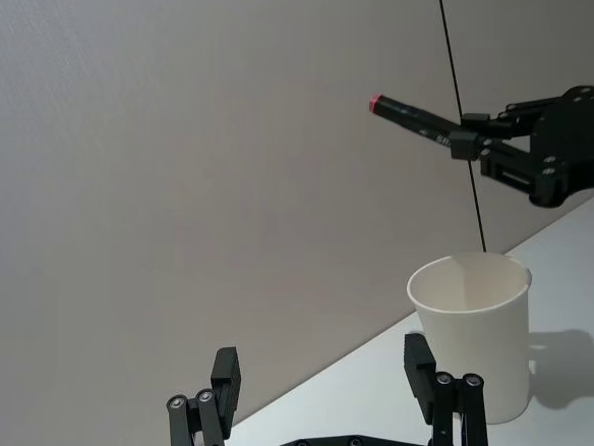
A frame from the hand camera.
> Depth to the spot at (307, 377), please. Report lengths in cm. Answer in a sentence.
The distance between the lens and the spot at (307, 377) is 42.4 centimetres.
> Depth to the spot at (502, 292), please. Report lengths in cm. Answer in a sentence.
The distance between the lens and the spot at (502, 292) is 30.8 centimetres.
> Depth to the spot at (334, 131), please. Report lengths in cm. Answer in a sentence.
The distance between the lens and the spot at (334, 131) is 40.2 centimetres.
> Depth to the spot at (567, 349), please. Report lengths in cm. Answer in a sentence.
The distance between the lens and the spot at (567, 349) is 35.1 centimetres.
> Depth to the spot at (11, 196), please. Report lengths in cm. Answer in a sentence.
The distance between the lens and the spot at (11, 196) is 29.4 centimetres.
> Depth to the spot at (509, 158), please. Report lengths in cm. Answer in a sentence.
The distance between the lens and the spot at (509, 158) is 23.2 centimetres.
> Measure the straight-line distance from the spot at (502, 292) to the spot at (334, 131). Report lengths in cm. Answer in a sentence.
The spot at (502, 292) and the spot at (334, 131) are 21.3 centimetres apart.
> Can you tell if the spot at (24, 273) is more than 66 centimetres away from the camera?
No.
